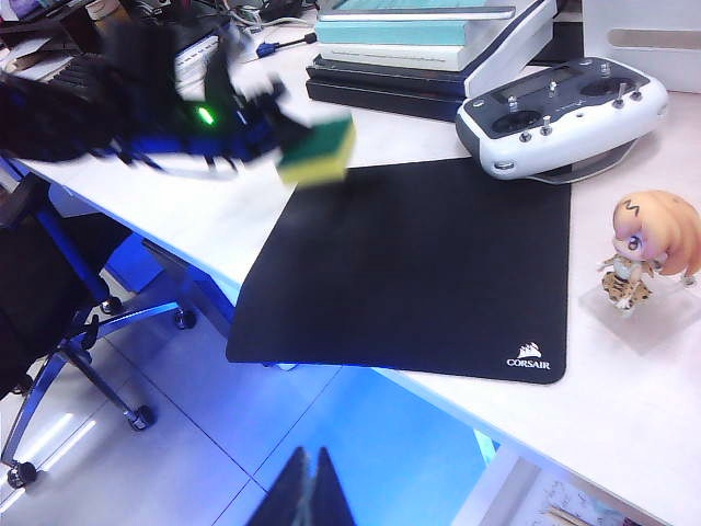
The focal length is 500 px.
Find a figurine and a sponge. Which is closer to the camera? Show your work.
Figurine: pixel (655, 224), depth ~ 30.2 cm
Sponge: pixel (318, 159), depth ~ 53.1 cm
Compare the depths: 30.2 < 53.1
Closer to the camera: figurine
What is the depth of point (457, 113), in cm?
60.2
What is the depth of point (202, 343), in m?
1.595
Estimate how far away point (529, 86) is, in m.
0.531
